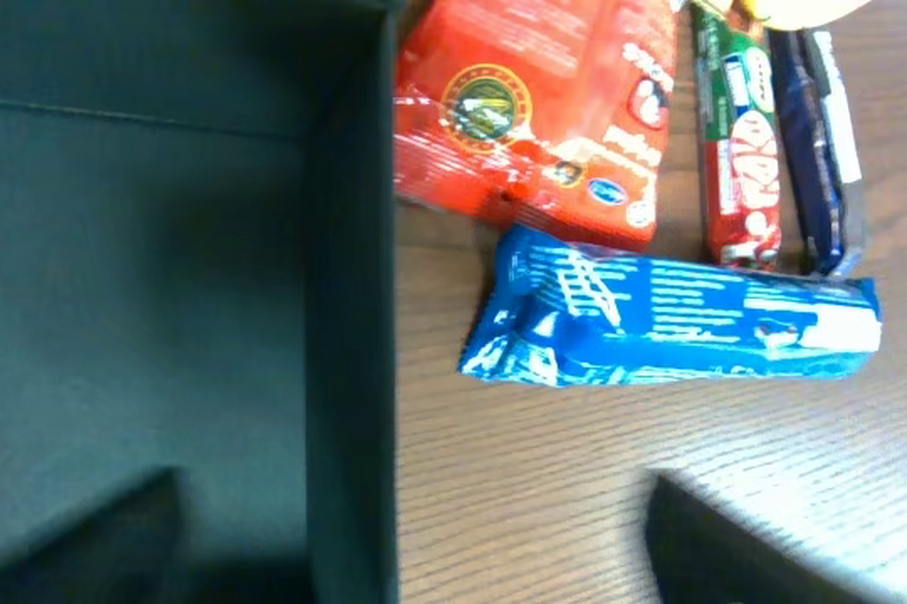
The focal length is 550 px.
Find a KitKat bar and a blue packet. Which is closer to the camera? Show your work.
KitKat bar: pixel (738, 143), depth ~ 22.8 cm
Blue packet: pixel (603, 316), depth ~ 17.2 cm
Depths: 17.2 < 22.8
Closer to the camera: blue packet
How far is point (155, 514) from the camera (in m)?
0.08
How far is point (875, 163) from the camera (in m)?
0.30
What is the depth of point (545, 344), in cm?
18.0
